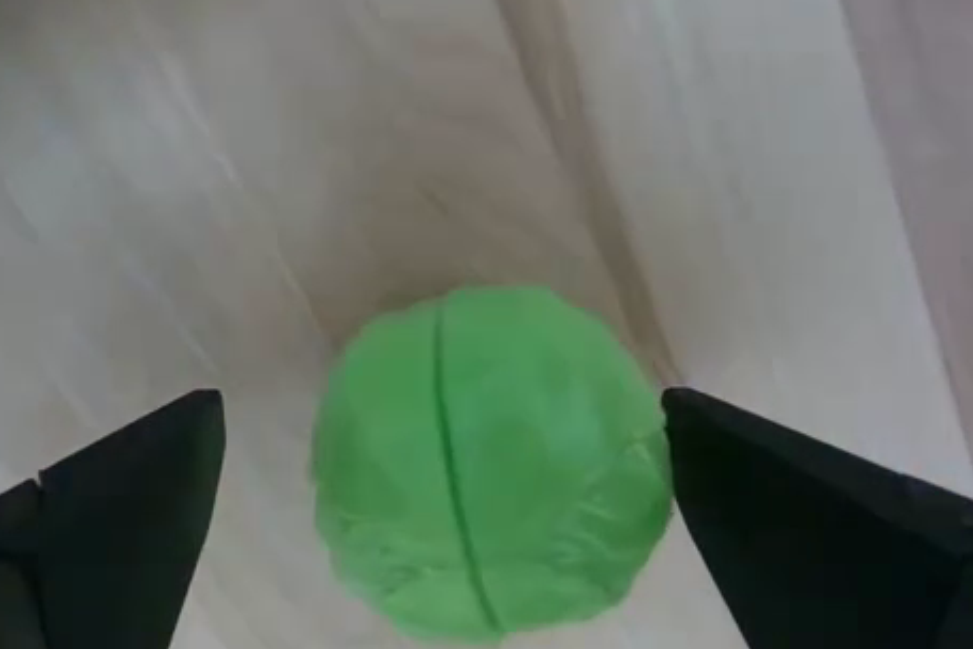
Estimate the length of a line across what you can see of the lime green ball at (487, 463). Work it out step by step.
Physical size ≈ 4.7 cm
Opposite edges: (315, 477), (666, 449)
Apparent size = √((666 − 315)² + (477 − 449)²) = 352 px
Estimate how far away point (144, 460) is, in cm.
8.0
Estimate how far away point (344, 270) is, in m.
0.114
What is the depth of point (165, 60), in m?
0.105
